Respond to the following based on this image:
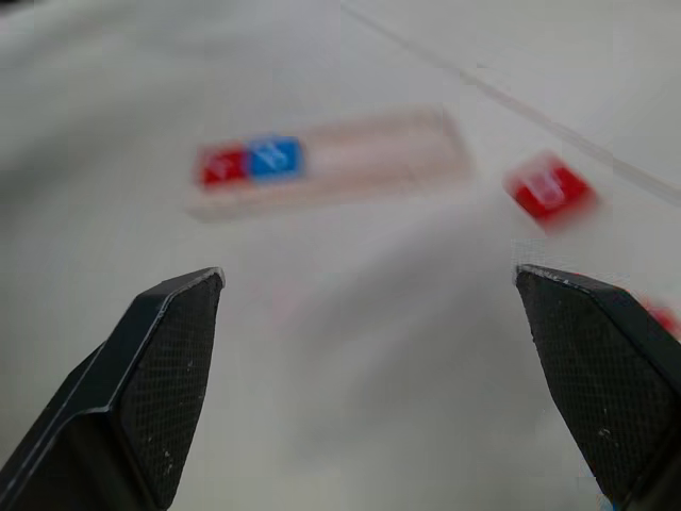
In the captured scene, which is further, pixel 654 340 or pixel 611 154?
pixel 611 154

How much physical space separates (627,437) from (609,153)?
0.20m

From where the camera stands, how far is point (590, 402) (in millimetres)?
74

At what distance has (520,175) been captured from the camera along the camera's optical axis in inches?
8.79

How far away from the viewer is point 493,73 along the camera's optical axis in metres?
0.28

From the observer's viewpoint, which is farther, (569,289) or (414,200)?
(414,200)

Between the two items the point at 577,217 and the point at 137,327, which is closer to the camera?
the point at 137,327

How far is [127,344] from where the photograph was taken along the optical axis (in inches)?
2.52

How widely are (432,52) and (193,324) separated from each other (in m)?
0.29

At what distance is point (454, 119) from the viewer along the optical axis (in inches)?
10.18

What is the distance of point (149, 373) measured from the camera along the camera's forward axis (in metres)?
0.06

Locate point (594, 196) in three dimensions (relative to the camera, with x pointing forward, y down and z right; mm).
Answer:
(206, -29, 129)

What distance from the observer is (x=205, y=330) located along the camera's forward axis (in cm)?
9.0

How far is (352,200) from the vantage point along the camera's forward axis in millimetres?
238

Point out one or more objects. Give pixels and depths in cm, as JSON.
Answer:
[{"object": "tray", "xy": [329, 160], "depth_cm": 26.0}]

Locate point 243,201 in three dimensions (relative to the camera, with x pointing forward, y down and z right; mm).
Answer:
(254, -32, -56)

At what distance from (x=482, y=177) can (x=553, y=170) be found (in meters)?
0.04

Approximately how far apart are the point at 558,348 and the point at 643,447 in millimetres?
24
